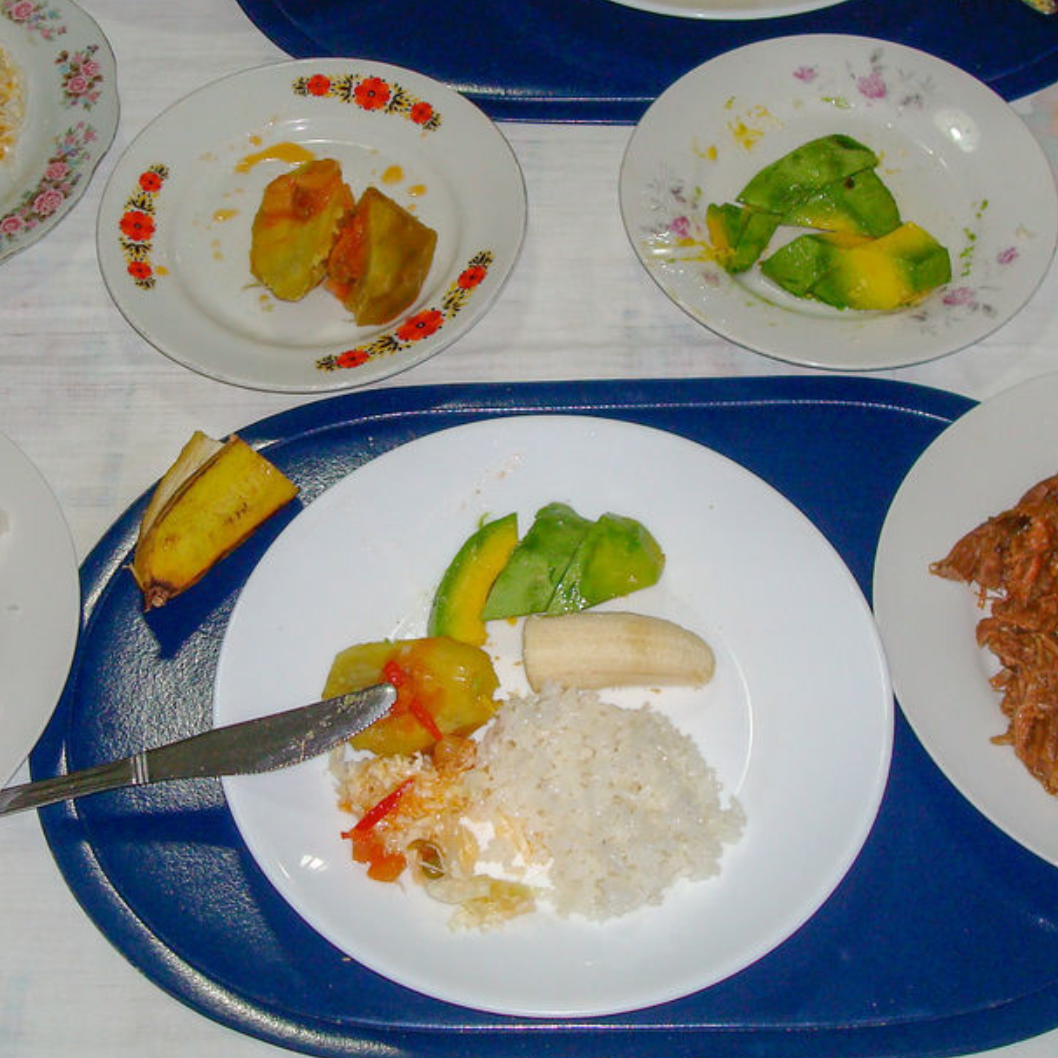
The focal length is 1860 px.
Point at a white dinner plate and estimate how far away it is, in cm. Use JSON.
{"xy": [744, 718], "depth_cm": 66.0}
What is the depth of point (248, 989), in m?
0.628
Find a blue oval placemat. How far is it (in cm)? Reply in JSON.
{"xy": [800, 1001], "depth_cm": 62.4}
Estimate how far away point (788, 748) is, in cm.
64.8
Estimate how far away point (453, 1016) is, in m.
0.622
